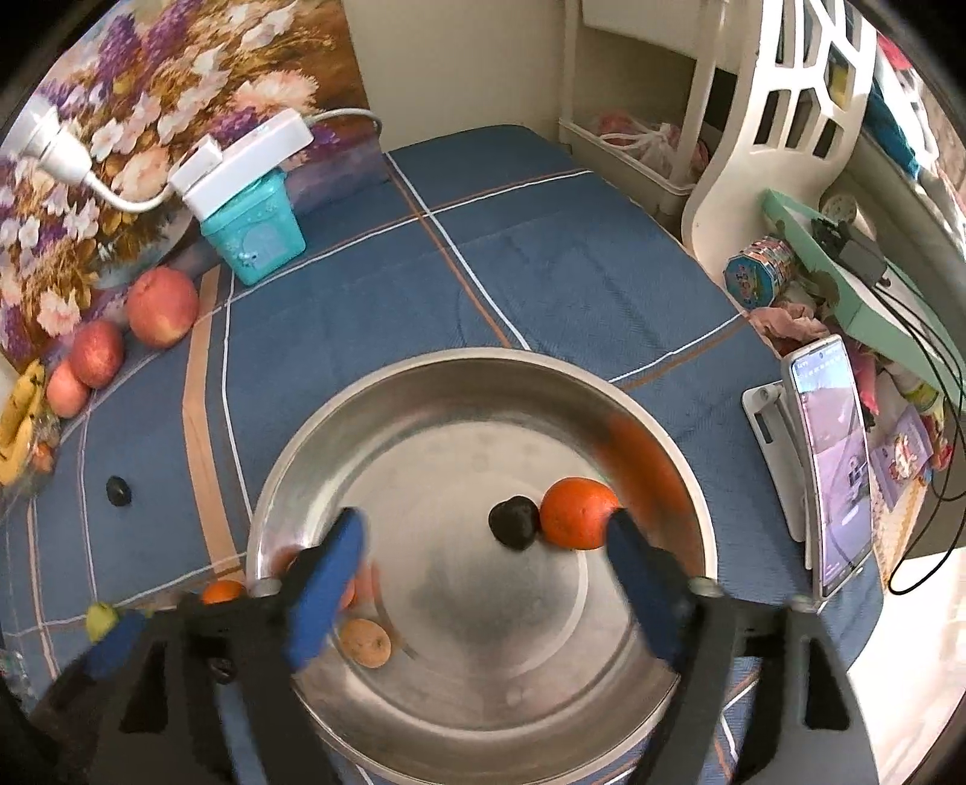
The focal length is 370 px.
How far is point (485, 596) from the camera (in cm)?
17.7
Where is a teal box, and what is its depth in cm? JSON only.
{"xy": [253, 230], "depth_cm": 23.9}
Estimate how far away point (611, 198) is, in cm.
30.4
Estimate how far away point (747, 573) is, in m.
0.165
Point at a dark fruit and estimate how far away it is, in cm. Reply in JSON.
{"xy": [514, 519], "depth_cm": 17.0}
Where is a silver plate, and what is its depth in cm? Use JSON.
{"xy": [521, 671], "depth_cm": 15.8}
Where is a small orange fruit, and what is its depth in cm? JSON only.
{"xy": [578, 505], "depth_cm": 15.8}
